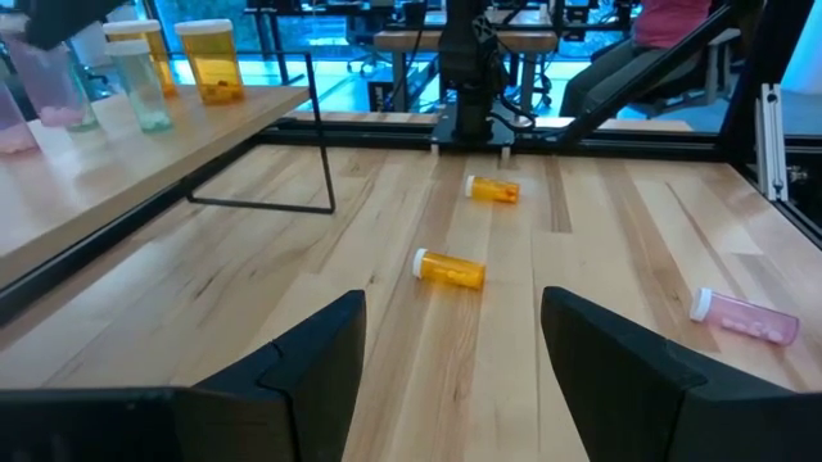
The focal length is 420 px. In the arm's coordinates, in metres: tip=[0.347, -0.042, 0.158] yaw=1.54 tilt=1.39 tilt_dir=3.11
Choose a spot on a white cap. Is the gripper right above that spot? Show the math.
White cap: pixel (209, 26)
Where the gripper would land: below the picture
Error right in the picture: about -0.181 m
Error up in the picture: about 0.298 m
Picture right, in the arm's axes = (cos(yaw), sin(yaw)) = (cos(1.54), sin(1.54)) = (0.031, 1.000)
Picture up, in the arm's axes = (-sin(yaw), cos(yaw)) = (-1.000, 0.031)
Move = error right * picture right + error up * picture up = -0.181 * (0.031, 1.000) + 0.298 * (-1.000, 0.031) = (-0.304, -0.172) m
New position = tip + move = (0.347, -0.042) + (-0.304, -0.172) = (0.043, -0.214) m
Length of the move = sqrt((-0.304)^2 + (-0.172)^2) = 0.349 m
Lined up (within 0.02 m)? 0.349 >= 0.02, so no
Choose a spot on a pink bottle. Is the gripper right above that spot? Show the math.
Pink bottle: pixel (740, 316)
Where the gripper would land: below the picture
Error right in the picture: about 0.235 m
Error up in the picture: about 0.154 m
Picture right, in the arm's axes = (cos(yaw), sin(yaw)) = (cos(1.54), sin(1.54)) = (0.031, 1.000)
Picture up, in the arm's axes = (-sin(yaw), cos(yaw)) = (-1.000, 0.031)
Move = error right * picture right + error up * picture up = 0.235 * (0.031, 1.000) + 0.154 * (-1.000, 0.031) = (-0.147, 0.240) m
New position = tip + move = (0.347, -0.042) + (-0.147, 0.240) = (0.200, 0.198) m
Length of the move = sqrt((-0.147)^2 + 0.240^2) = 0.281 m
Lined up (within 0.02 m)? 0.281 >= 0.02, so no
